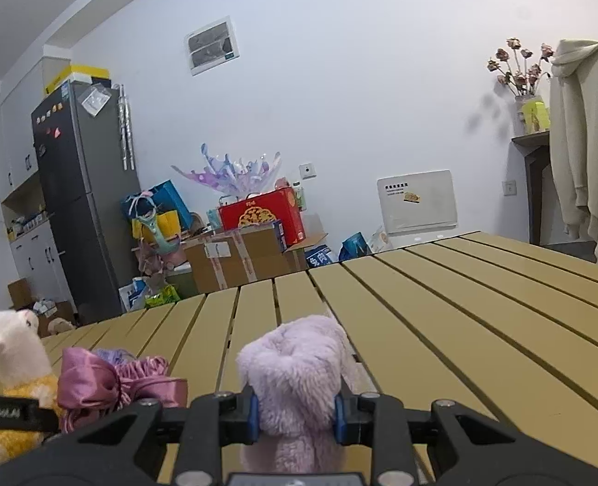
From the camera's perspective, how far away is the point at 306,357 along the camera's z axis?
109mm

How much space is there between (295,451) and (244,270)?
1.564 metres

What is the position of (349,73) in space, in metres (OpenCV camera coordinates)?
(0.299, -1.050, 1.906)

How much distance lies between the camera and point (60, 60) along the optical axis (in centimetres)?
228.8

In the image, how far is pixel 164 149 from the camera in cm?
232.7

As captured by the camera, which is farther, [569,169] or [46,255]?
[46,255]

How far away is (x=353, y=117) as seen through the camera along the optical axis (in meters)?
1.961

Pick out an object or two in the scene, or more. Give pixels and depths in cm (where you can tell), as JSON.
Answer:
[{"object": "alpaca", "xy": [14, 367], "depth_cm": 19.5}, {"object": "beige coat", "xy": [596, 173]}]

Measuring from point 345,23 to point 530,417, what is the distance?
2.260 m

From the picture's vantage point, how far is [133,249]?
7.060 ft

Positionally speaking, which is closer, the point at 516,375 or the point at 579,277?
the point at 516,375

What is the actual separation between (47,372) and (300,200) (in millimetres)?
1788

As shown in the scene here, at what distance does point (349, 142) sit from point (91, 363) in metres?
1.977

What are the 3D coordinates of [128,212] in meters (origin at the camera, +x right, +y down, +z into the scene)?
(-1.166, -0.243, 2.157)

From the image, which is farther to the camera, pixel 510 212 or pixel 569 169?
pixel 510 212

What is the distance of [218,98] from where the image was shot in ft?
7.038

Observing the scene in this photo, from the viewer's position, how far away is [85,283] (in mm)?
2083

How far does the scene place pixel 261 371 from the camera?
0.354 feet
